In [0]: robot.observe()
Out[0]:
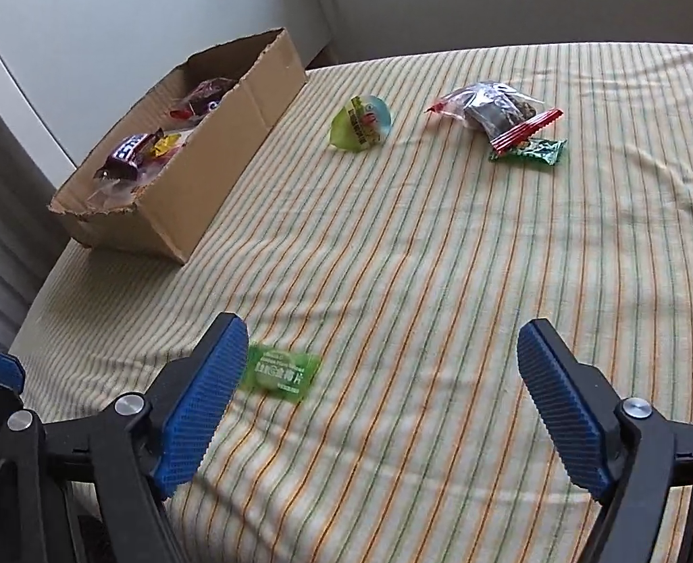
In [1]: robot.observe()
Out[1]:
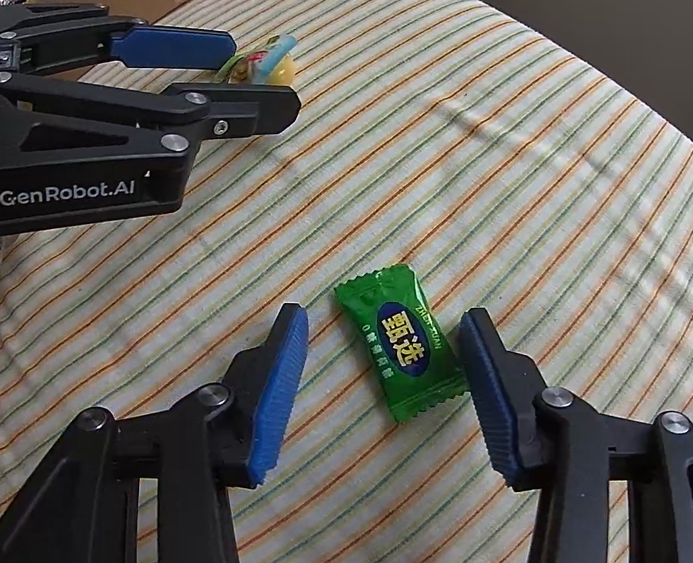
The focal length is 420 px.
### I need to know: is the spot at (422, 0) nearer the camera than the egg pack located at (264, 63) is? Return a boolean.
False

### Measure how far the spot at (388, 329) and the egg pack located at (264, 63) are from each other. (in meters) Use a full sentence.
In the real scene, the spot at (388, 329) and the egg pack located at (264, 63) are separated by 0.109 m, point to point.

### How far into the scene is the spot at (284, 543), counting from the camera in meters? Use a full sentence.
The spot at (284, 543) lies at roughly 0.108 m from the camera.

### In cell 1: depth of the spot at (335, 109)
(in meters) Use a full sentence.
The picture puts the spot at (335, 109) at a depth of 0.158 m.

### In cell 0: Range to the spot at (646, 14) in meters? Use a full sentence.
In camera coordinates, the spot at (646, 14) has a depth of 0.474 m.

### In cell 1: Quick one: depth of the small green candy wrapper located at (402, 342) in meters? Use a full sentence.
The z-distance from the camera to the small green candy wrapper located at (402, 342) is 0.120 m.

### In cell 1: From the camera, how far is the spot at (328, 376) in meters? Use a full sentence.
From where the picture was taken, the spot at (328, 376) is about 0.125 m away.

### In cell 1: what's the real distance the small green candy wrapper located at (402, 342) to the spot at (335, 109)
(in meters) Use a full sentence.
Between the small green candy wrapper located at (402, 342) and the spot at (335, 109), the distance is 0.097 m.

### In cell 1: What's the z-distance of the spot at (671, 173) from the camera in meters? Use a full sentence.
Seen from the camera, the spot at (671, 173) lies at a depth of 0.134 m.

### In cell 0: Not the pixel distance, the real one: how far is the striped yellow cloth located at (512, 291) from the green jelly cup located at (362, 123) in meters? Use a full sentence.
The segment joining the striped yellow cloth located at (512, 291) and the green jelly cup located at (362, 123) has a length of 0.172 m.

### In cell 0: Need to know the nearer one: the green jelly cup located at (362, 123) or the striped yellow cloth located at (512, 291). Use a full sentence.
The nearer to the camera, of the green jelly cup located at (362, 123) and the striped yellow cloth located at (512, 291), is the striped yellow cloth.

